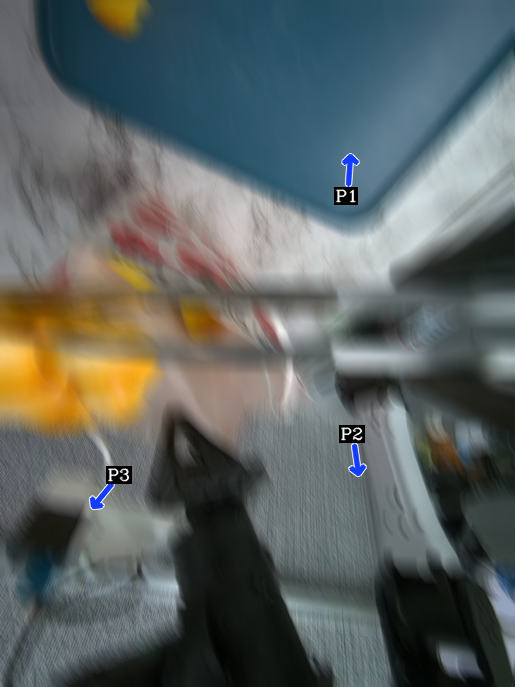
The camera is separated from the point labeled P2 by 77cm.
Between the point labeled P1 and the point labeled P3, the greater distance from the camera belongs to the point labeled P1.
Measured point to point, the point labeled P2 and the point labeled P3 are 71cm apart.
